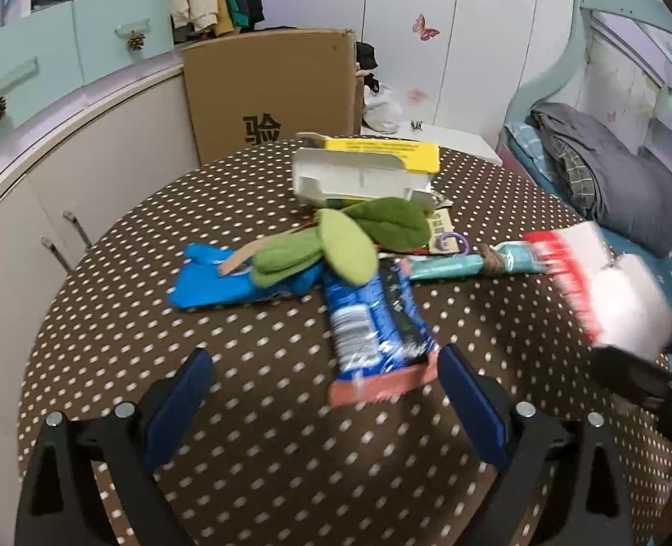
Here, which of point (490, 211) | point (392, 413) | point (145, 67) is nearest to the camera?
point (392, 413)

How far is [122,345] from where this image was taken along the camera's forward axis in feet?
0.433

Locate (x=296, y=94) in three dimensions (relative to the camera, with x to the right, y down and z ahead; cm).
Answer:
(-9.2, -43.8, 60.1)

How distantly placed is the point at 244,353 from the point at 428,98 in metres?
1.435

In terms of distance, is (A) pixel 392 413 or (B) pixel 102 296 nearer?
(A) pixel 392 413

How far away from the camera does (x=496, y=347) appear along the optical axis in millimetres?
146

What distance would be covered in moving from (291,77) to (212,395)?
0.691 m

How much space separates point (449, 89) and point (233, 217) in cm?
136.9

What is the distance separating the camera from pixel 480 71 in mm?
982

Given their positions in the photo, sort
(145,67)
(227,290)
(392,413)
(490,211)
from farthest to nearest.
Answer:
(145,67)
(490,211)
(227,290)
(392,413)

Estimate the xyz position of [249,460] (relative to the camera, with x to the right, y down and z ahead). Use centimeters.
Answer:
(-3.7, 8.4, 10.4)

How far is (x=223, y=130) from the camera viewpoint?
0.680 metres

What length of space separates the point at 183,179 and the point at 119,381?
0.207 m

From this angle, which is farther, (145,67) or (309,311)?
(145,67)

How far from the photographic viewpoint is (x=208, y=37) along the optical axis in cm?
64.9

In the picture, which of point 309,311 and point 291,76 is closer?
point 309,311

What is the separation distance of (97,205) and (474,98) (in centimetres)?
153.5

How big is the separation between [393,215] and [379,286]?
4.9 centimetres

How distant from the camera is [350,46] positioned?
525 mm

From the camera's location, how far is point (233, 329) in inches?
5.82

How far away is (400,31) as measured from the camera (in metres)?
0.913

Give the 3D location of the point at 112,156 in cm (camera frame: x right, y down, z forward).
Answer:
(-46.9, -24.7, 42.8)

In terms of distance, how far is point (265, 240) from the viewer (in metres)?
0.176
